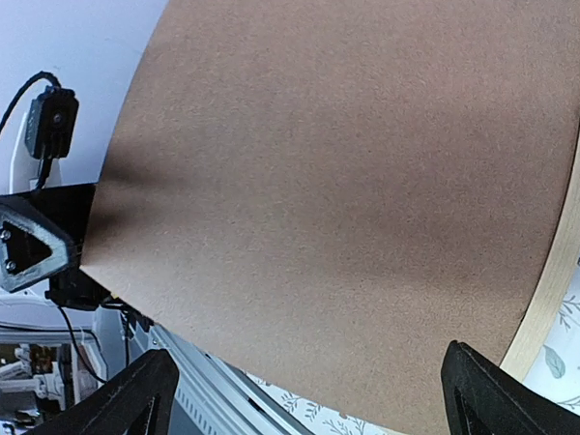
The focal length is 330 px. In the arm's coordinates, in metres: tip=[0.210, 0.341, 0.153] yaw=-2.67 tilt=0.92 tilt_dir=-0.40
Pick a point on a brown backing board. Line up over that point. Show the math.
Brown backing board: pixel (332, 190)
Where the gripper would land: (428, 318)
Offset right in the image ≈ -0.036 m
Offset up in the image ≈ 0.075 m
Image right, in the arm's axes = (cos(yaw), sin(yaw)) = (cos(-2.67), sin(-2.67)) = (-0.891, -0.454)
Image up, in the arm's axes = (-sin(yaw), cos(yaw)) = (0.454, -0.891)
Move = offset right × image right + offset up × image up = -0.036 × (-0.891, -0.454) + 0.075 × (0.454, -0.891) = (0.066, -0.050) m
Target = tip + move = (0.210, 0.341) + (0.066, -0.050) = (0.276, 0.291) m
Length of the move = √(0.066² + (-0.050)²) = 0.083 m
Lined up before the move (within 0.02 m)? 0.083 ≥ 0.02, so no
